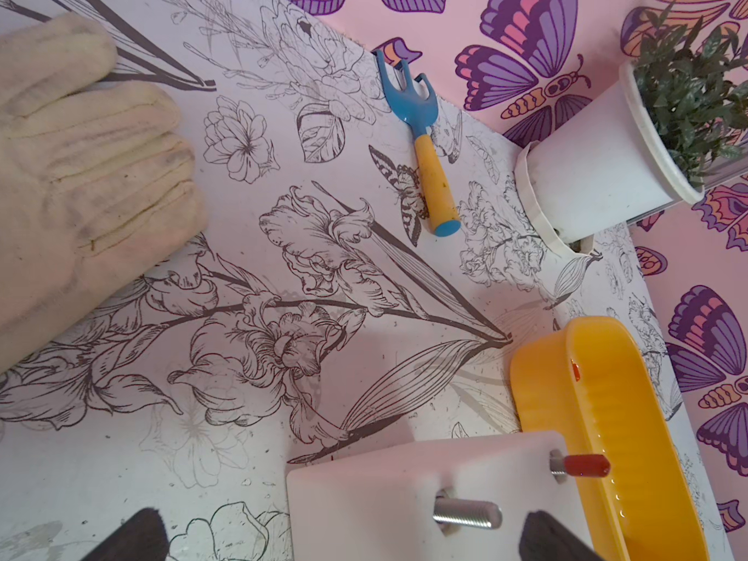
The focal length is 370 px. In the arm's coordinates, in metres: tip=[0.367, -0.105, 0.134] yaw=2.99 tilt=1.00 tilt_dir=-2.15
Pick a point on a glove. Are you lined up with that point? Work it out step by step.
Glove: pixel (18, 190)
Going straight down, the gripper lands at: (215, 511)
Error right in the image ≈ -0.114 m
Error up in the image ≈ 0.133 m
Image right, in the arm's axes = (cos(yaw), sin(yaw)) = (cos(2.99), sin(2.99)) = (-0.989, 0.151)
Image up, in the arm's axes = (-sin(yaw), cos(yaw)) = (-0.151, -0.989)
Move = error right · image right + error up · image up = -0.114 · (-0.989, 0.151) + 0.133 · (-0.151, -0.989) = (0.093, -0.149) m
Target = tip + move = (0.367, -0.105) + (0.093, -0.149) = (0.460, -0.254) m
Distance to move = √(0.093² + (-0.149)²) = 0.176 m
Lined up (within 0.02 m)? 0.176 ≥ 0.02, so no
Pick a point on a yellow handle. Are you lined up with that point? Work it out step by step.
Yellow handle: pixel (446, 222)
Going straight down, the gripper lands at: (215, 511)
Error right in the image ≈ 0.171 m
Error up in the image ≈ 0.222 m
Image right, in the arm's axes = (cos(yaw), sin(yaw)) = (cos(2.99), sin(2.99)) = (-0.989, 0.151)
Image up, in the arm's axes = (-sin(yaw), cos(yaw)) = (-0.151, -0.989)
Move = error right · image right + error up · image up = 0.171 · (-0.989, 0.151) + 0.222 · (-0.151, -0.989) = (-0.203, -0.194) m
Target = tip + move = (0.367, -0.105) + (-0.203, -0.194) = (0.164, -0.299) m
Distance to move = √((-0.203)² + (-0.194)²) = 0.281 m
Lined up (within 0.02 m)? 0.281 ≥ 0.02, so no
